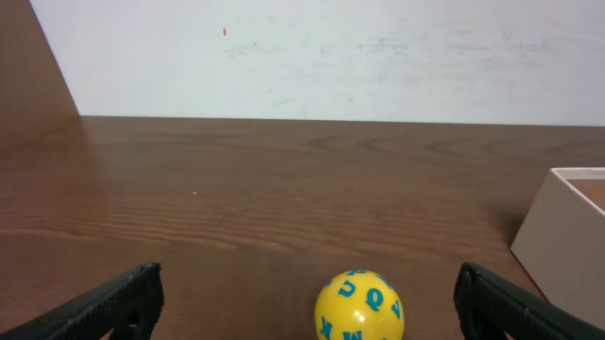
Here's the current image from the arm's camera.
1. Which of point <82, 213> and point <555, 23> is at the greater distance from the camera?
point <555, 23>
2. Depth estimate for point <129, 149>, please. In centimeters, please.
52.7 cm
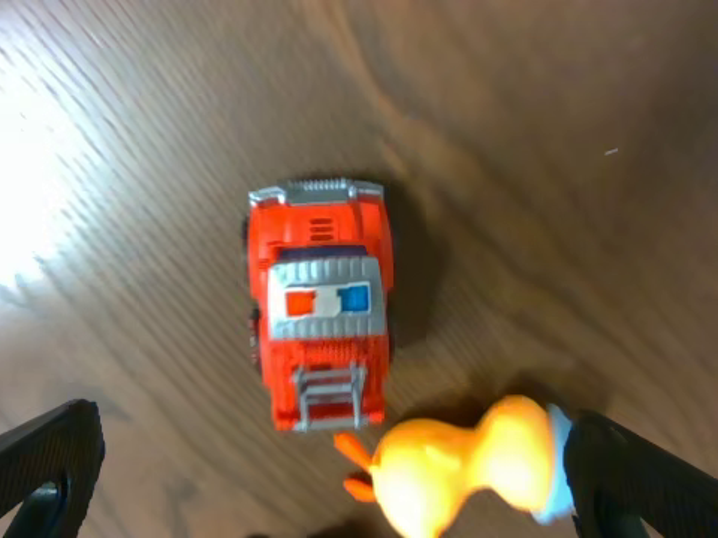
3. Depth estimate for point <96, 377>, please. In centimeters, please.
23.3 cm
